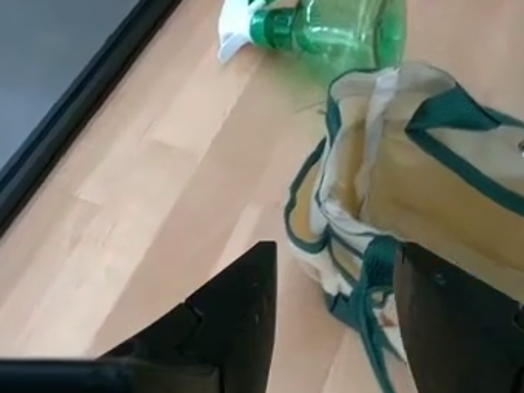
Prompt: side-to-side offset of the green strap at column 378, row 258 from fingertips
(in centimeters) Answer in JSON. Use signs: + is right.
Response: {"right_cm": 2.0}

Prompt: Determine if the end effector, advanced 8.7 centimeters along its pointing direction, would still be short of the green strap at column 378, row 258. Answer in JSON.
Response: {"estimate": false}

